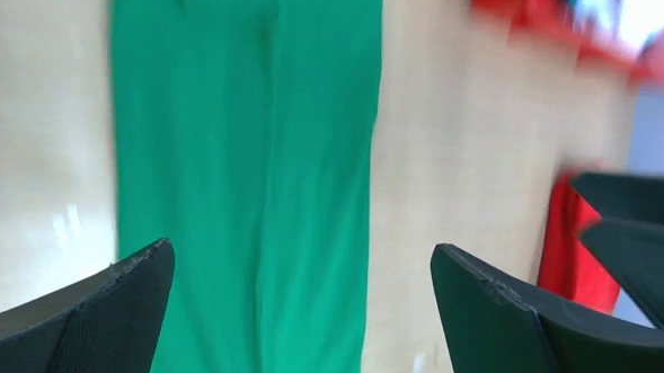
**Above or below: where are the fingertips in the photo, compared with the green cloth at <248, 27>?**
below

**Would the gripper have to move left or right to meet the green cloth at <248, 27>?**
left

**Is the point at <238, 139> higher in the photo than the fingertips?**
yes

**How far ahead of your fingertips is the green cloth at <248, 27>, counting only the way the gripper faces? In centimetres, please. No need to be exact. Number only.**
21

